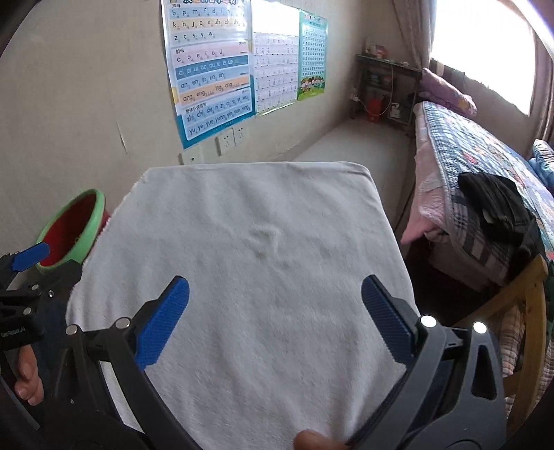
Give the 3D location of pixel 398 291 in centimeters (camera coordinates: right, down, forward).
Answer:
(16.8, 10.2, 24.4)

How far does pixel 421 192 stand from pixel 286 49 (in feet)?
3.008

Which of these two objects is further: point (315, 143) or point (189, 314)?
point (315, 143)

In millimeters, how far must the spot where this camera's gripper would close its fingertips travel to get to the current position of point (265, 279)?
149

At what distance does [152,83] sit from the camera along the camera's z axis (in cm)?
44.7

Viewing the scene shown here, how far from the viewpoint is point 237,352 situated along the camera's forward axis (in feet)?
0.660

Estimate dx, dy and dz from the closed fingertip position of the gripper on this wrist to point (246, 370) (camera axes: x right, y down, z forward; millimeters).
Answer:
(-33, 129, 57)

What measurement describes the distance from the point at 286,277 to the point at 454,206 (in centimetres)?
34.7

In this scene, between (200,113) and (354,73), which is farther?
(354,73)

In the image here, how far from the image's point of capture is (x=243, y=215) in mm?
355

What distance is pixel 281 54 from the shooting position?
0.815 meters

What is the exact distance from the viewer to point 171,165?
2.118 feet

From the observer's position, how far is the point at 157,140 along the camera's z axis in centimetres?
55.8

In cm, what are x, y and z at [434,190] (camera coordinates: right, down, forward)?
(35.8, -6.1, 38.2)

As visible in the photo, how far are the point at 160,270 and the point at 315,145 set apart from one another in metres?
1.423

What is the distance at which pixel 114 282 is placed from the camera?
0.251 m

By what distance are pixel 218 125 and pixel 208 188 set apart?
458 mm

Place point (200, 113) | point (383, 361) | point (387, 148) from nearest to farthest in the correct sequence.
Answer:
point (383, 361)
point (200, 113)
point (387, 148)

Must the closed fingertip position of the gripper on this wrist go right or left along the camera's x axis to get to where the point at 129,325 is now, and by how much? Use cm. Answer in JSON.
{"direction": "left", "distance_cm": 5.9}

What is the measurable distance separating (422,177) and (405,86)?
194.0 centimetres

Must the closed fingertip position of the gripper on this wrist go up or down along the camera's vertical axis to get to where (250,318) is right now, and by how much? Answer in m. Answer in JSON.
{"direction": "down", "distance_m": 0.084}

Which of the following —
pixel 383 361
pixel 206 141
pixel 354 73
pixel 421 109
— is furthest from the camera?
pixel 354 73

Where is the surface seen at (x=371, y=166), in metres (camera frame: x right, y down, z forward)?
(0.646, -0.345, 1.311)

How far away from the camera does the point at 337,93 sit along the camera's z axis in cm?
153.5

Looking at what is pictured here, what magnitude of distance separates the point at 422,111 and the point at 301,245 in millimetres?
1456

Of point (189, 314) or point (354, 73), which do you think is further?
point (354, 73)

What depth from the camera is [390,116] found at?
1.829 m
